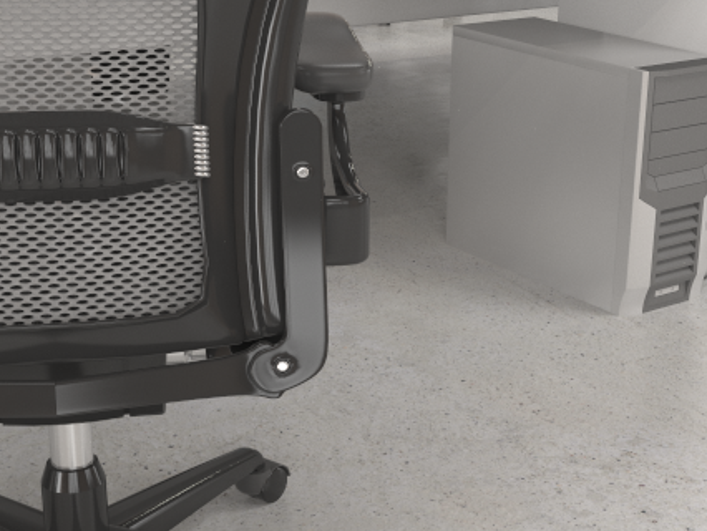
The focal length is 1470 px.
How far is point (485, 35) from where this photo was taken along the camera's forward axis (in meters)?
2.84

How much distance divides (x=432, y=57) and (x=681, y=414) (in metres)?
2.92

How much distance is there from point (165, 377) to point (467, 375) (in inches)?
46.4

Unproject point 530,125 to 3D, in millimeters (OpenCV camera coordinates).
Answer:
(335, -265, 2781)

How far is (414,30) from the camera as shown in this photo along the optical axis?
18.1 feet

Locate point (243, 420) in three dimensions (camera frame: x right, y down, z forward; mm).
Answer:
(-166, 235, 2234)

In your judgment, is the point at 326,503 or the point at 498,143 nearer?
the point at 326,503

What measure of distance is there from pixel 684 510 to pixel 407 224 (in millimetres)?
1342

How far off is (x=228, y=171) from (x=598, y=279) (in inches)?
59.4

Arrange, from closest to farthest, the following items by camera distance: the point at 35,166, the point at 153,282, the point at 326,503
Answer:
the point at 35,166 → the point at 153,282 → the point at 326,503

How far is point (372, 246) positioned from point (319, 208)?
1.75 m

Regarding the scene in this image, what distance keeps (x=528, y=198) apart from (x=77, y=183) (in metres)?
1.68

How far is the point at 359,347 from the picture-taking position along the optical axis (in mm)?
2516

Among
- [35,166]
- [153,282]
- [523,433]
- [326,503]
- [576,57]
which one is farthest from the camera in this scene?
[576,57]

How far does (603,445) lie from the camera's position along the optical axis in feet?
7.06

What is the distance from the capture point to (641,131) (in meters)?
2.55

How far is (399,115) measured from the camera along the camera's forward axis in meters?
4.18

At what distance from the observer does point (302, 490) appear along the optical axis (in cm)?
202

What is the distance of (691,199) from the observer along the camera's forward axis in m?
2.66

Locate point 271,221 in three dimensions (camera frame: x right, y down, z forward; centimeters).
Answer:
(-7, -4, 131)

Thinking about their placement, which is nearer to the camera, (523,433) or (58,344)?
(58,344)

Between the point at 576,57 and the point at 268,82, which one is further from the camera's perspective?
the point at 576,57

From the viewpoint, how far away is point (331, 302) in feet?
8.94
